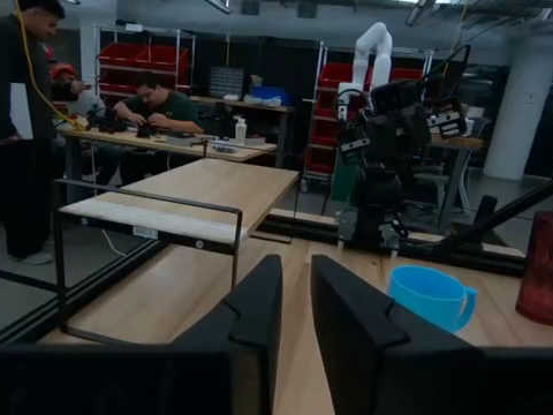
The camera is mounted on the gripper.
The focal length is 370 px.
Which of the point at 270,262 and the point at 28,255 is the camera farther from? Use a full sentence.
Of the point at 270,262 and the point at 28,255, the one sitting further away is the point at 28,255.

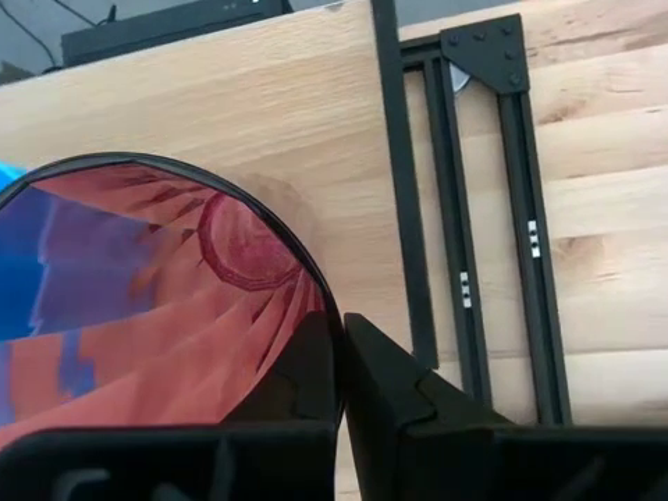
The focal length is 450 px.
Which of the point at 517,91 and the point at 208,84 is the camera farther from? Use a full sentence.
Of the point at 517,91 and the point at 208,84, the one sitting further away is the point at 517,91.

